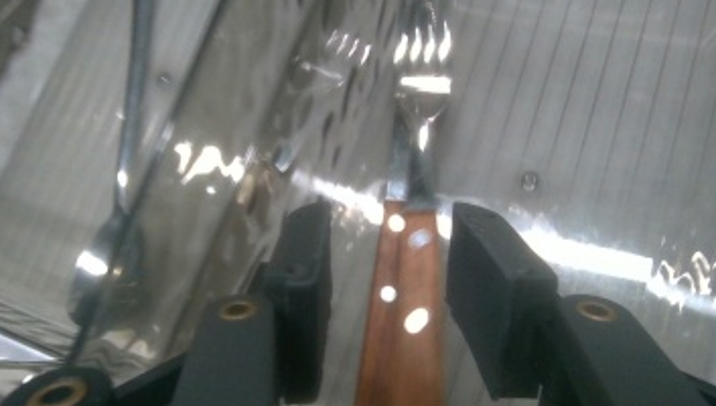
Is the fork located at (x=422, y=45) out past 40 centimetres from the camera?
No
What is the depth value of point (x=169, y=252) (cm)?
Point (x=169, y=252) sits about 13.7 centimetres away.
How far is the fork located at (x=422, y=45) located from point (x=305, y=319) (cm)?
16.1 centimetres or so.
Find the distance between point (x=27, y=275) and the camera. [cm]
Roughly 20.8 centimetres.
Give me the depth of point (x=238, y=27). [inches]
Roughly 5.7 inches.
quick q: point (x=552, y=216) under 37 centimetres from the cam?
Yes
